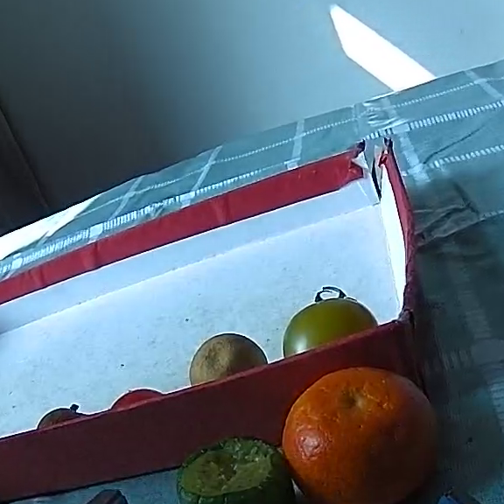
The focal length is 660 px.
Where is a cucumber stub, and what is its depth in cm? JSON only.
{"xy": [234, 486], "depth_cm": 17.0}
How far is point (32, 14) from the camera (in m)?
1.129
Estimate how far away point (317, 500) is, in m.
0.173
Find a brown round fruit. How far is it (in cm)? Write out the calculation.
Position in the image: (225, 352)
Endpoints: (190, 366), (257, 344)
Size in the image = sqrt((257 - 190)**2 + (366 - 344)**2) = 71 px
Actual size ~ 2.6 cm
Depth = focal length * actual size / size in the image = 660 * 2.6 / 71 = 24.2 cm
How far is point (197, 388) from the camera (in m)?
0.204
